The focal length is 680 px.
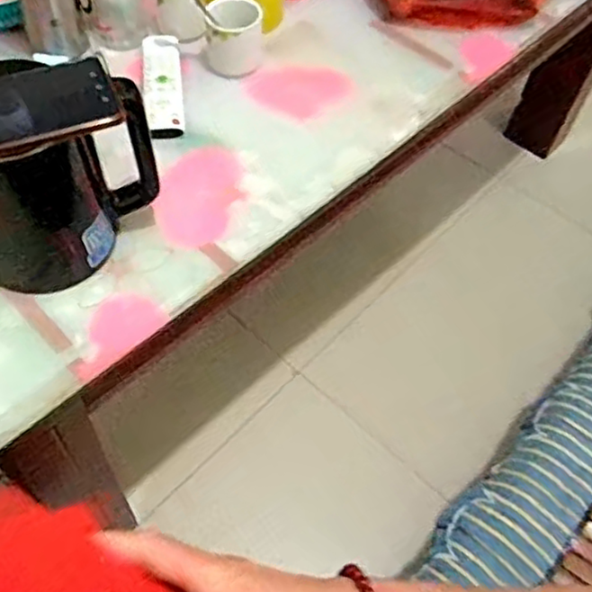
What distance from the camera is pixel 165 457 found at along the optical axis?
42.68 inches

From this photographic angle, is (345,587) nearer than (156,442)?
Yes

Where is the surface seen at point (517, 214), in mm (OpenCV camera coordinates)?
(444, -167, 1410)

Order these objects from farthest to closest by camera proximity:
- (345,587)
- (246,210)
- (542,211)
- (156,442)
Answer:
(542,211) → (156,442) → (246,210) → (345,587)

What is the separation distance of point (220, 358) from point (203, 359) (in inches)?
1.13

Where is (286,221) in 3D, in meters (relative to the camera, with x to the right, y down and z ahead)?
(-0.011, -0.074, 0.672)

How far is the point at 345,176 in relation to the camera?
0.71 metres

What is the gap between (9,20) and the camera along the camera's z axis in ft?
2.66

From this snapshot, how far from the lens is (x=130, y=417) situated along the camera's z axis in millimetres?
1059

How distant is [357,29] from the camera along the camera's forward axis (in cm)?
87.3

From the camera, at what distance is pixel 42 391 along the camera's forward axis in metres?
0.56

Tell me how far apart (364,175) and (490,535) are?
14.45 inches

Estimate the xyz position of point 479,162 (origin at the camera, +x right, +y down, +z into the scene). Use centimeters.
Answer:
(36.5, -27.0, 138.9)

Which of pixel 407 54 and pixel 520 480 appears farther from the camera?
pixel 407 54

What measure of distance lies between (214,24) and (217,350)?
542 mm

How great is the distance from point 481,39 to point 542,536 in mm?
583

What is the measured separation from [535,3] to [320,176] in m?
0.39

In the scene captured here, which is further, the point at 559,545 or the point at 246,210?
the point at 246,210

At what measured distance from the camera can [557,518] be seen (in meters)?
0.61

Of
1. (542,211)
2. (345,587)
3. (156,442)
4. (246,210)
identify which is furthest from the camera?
(542,211)

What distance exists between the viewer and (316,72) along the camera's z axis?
0.83m

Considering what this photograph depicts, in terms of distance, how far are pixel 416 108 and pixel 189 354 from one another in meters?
0.54

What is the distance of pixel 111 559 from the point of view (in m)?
0.33
